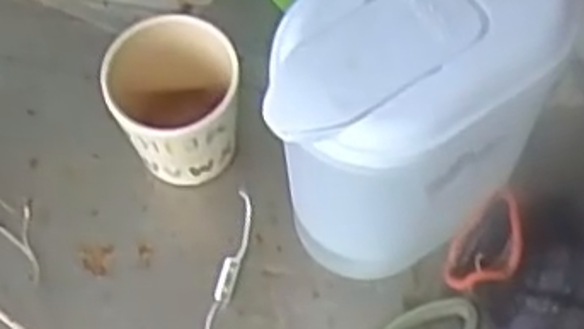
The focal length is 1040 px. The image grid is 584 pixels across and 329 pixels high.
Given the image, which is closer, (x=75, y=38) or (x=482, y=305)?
(x=482, y=305)

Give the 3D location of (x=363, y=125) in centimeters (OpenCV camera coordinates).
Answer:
(2.9, -1.6, 42.2)

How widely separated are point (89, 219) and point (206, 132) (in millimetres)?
106

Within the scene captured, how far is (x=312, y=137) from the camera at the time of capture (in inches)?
16.70

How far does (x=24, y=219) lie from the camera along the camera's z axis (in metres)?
0.61

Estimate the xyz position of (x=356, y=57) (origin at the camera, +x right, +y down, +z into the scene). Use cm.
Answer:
(2.7, -4.4, 43.3)

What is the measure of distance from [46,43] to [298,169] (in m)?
0.23

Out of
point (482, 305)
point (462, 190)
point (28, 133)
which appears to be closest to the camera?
point (462, 190)

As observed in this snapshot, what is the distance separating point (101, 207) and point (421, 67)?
24.9 centimetres

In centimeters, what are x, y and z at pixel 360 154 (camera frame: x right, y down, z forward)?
(2.8, -0.4, 43.0)

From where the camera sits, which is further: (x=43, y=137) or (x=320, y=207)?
(x=43, y=137)

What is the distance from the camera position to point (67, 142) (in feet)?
2.04

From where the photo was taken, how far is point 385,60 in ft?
1.41

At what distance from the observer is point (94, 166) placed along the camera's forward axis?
61.5 centimetres

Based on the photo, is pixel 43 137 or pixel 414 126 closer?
pixel 414 126

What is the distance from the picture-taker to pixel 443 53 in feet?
1.42

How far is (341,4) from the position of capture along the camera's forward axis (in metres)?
0.44

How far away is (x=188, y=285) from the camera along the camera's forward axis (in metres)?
0.58

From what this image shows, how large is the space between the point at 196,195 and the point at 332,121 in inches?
7.80

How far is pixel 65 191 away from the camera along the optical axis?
61.4cm

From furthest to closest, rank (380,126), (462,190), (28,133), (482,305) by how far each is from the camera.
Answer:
(28,133) > (482,305) > (462,190) > (380,126)

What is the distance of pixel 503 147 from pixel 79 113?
0.26 m

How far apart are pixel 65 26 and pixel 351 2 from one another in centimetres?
28.7
